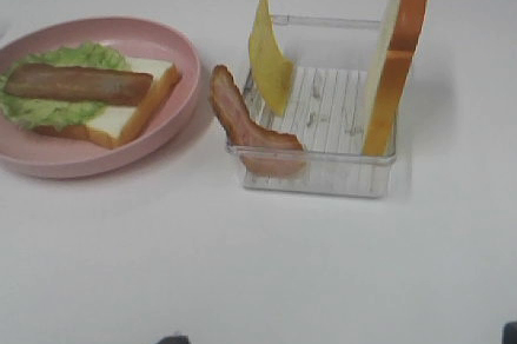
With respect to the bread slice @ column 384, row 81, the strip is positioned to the left in the frame.
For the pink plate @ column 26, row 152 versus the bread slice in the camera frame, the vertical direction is down.
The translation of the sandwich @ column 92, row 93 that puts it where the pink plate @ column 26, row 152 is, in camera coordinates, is 4.8 centimeters left, 5.2 centimeters down and 1.5 centimeters back.
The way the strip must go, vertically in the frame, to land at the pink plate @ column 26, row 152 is down.
